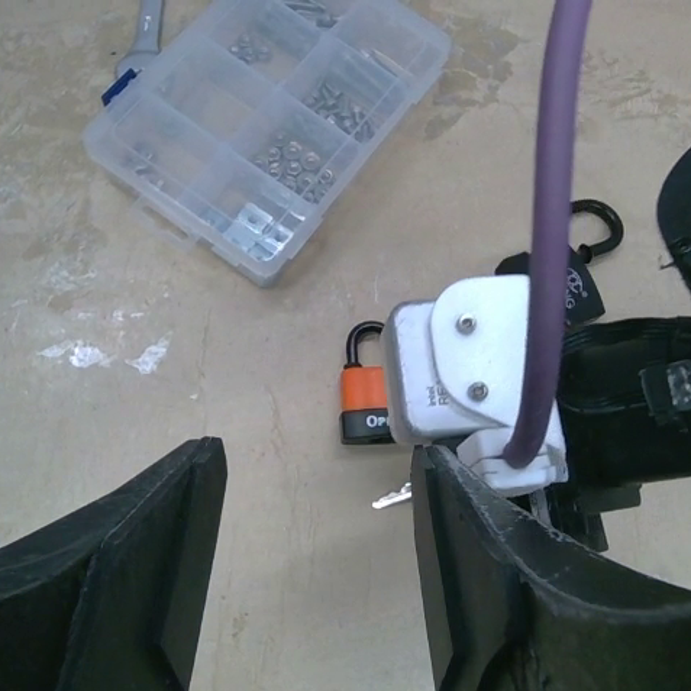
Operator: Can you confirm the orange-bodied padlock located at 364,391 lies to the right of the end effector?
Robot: Yes.
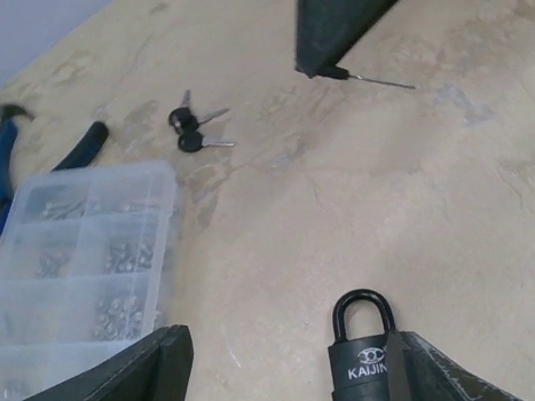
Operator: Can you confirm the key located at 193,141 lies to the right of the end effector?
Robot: No.
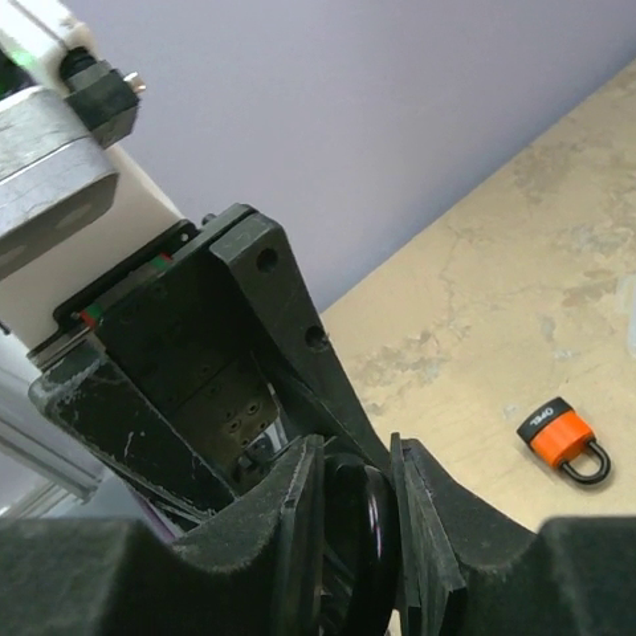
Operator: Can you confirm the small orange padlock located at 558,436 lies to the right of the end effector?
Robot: Yes.
